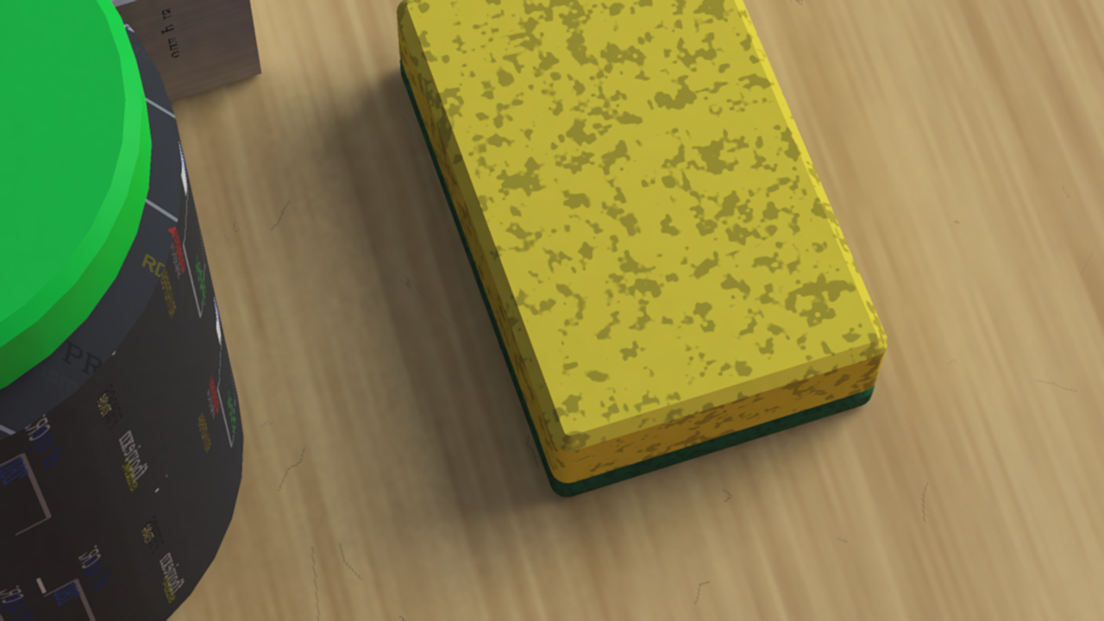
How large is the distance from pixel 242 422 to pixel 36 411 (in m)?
0.118

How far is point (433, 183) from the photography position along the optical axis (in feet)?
1.683

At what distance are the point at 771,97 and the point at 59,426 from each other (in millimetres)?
164

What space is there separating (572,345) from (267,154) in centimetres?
7.9

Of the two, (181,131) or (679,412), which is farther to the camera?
(181,131)

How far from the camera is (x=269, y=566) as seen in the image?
1.578 feet

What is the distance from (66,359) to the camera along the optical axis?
0.376m

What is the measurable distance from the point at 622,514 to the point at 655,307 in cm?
3.8

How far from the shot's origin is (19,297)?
36.1 cm

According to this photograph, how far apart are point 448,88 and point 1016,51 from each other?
0.370 feet

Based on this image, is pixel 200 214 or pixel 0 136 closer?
pixel 0 136

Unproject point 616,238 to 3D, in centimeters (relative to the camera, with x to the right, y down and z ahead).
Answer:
(1.1, -1.3, 48.1)

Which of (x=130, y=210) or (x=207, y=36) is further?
(x=207, y=36)

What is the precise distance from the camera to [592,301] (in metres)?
0.476

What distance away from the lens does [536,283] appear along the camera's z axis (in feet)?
1.565

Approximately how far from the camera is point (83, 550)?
1.381 ft

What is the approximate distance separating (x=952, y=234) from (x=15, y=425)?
0.663 ft

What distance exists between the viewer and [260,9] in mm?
528

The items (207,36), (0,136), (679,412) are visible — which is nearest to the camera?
(0,136)

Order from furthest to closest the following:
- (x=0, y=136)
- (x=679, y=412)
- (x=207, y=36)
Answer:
(x=207, y=36) > (x=679, y=412) > (x=0, y=136)

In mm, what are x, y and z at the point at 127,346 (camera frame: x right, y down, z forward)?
(-59, 5, 383)

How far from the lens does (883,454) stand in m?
0.492

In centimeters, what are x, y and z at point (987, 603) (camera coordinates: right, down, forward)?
(7.6, 5.1, 48.0)
